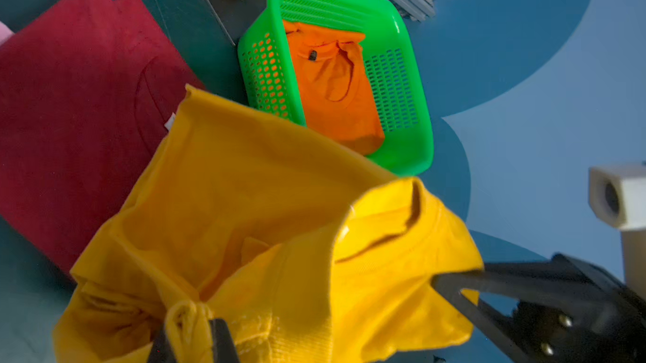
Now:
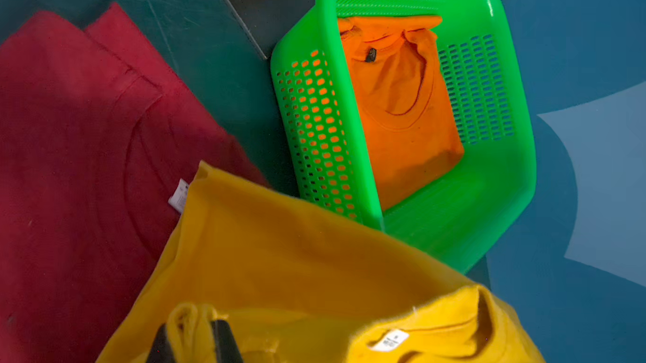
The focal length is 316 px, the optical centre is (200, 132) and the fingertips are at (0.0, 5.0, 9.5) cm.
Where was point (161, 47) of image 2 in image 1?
[160, 23]
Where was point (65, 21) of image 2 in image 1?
out of view
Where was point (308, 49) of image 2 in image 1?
[263, 33]
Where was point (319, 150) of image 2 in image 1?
[270, 108]
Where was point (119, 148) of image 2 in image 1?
[132, 82]
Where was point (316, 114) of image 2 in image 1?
[269, 80]
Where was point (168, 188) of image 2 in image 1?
[164, 116]
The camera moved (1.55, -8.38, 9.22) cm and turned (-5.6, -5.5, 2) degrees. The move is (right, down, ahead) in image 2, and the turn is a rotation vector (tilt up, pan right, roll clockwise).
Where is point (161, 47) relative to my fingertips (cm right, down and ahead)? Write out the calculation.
Same point in image 1: (160, 23)
Lens distortion: small, but non-square pixels can throw off triangulation
Depth ≈ 25.2 cm
Right of the camera ≈ -3.2 cm
Down from the camera ≈ -6.3 cm
From the fingertips = (right, down, depth) − fingertips = (-3.2, -6.3, 25.2) − (0.0, 5.0, 9.5) = (-3.2, -11.3, 15.7) cm
Between the fingers? no
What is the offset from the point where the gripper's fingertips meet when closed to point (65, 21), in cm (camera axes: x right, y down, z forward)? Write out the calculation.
Same point in image 1: out of view, so can't triangulate
Depth ≈ 20.3 cm
Right of the camera ≈ -8.7 cm
Down from the camera ≈ -6.7 cm
From the fingertips = (right, down, depth) − fingertips = (-8.7, -6.7, 20.3) − (0.0, 5.0, 9.5) = (-8.7, -11.7, 10.8) cm
Between the fingers? no
